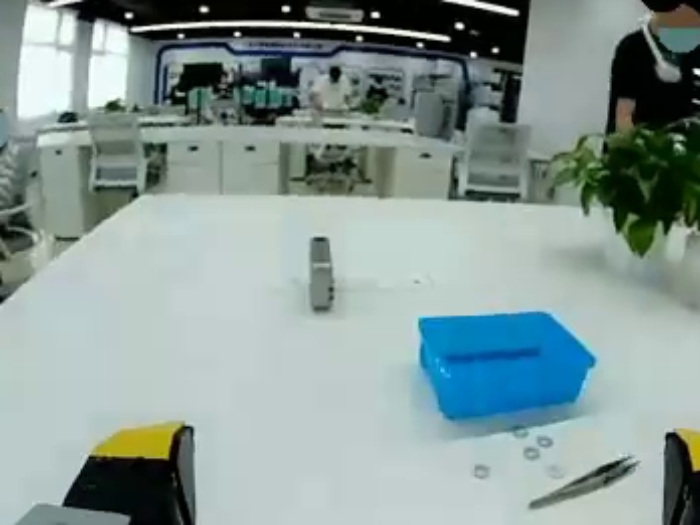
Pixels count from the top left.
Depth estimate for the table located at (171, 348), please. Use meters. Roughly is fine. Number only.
0.45
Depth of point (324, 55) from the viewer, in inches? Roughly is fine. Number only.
191
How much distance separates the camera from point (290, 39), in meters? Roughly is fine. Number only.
4.99
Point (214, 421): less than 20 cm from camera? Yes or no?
No
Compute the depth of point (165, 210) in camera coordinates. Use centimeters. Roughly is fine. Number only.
90
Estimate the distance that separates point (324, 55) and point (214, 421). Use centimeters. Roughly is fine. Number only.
524
